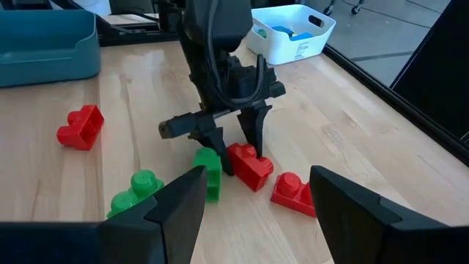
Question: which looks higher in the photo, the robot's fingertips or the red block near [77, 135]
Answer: In the photo, the red block near [77, 135] appears higher than the robot's fingertips.

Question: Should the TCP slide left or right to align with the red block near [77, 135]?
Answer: The answer is left.

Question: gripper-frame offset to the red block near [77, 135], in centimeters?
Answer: The gripper should go 22.0 cm left, 5.5 cm down and 19.4 cm forward.

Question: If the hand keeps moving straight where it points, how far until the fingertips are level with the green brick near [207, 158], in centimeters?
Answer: About 16.0 cm, forward only.

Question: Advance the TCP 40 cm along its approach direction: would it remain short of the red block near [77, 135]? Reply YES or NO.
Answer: NO

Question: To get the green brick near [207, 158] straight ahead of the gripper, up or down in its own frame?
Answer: It's down.

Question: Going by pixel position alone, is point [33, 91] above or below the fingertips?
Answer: In the frame, point [33, 91] is above the fingertips.

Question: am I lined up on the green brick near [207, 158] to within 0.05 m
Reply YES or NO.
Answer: NO

